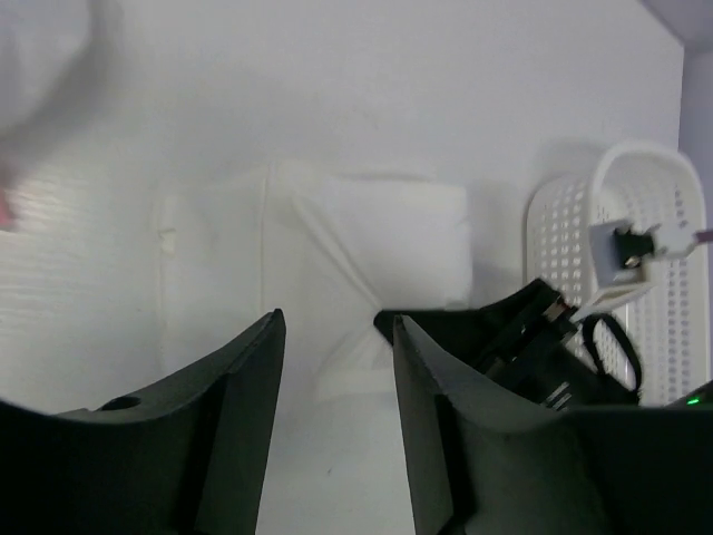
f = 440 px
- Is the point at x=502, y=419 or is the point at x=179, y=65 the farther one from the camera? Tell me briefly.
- The point at x=179, y=65 is more distant.
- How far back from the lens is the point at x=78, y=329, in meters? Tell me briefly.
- 0.238 m or so.
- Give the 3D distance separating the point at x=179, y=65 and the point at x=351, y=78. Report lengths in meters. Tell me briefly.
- Estimated: 0.127 m.
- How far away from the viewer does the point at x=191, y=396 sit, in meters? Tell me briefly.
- It's about 0.079 m away.
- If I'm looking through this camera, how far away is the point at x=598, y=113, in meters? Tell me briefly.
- 0.527 m from the camera.
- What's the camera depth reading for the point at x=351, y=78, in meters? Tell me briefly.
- Maybe 0.334 m.
